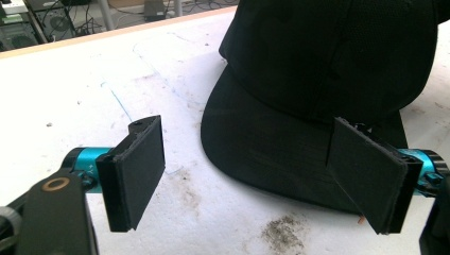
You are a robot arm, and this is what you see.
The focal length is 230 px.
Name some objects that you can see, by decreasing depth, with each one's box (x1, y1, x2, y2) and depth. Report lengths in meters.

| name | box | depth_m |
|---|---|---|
| black computer tower | [27, 0, 75, 42] | 1.321 |
| black computer tower | [0, 13, 45, 52] | 1.076 |
| black baseball cap | [201, 0, 450, 212] | 0.217 |

